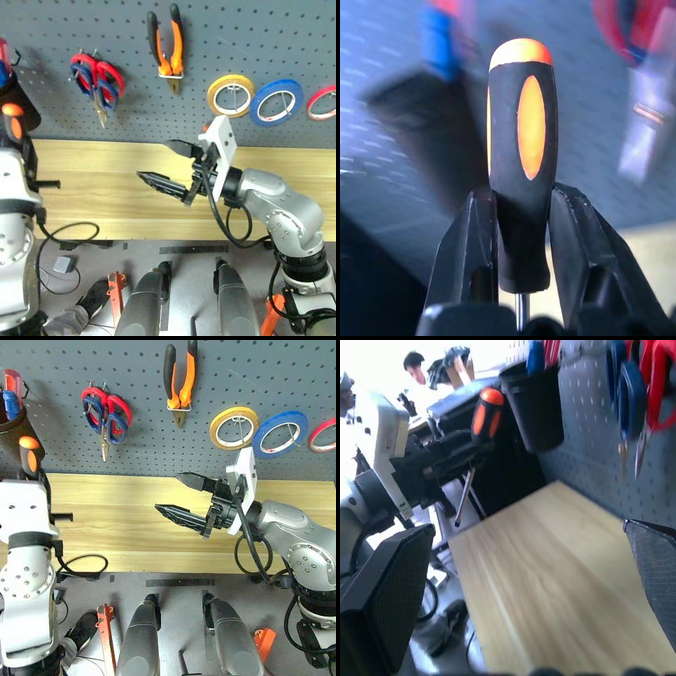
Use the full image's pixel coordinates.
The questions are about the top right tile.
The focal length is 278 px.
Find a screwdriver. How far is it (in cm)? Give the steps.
Location: (521, 141)
Endpoints: (490, 183), (553, 183)
Span in the image = 553 - 490 = 63 px
Physical span ≈ 2.1 cm
Depth = focal length · physical span / span in the image = 278 · 2.1 / 63 = 9.3 cm
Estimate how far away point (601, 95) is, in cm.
23.9
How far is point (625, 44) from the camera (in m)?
0.19
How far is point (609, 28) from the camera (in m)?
0.20
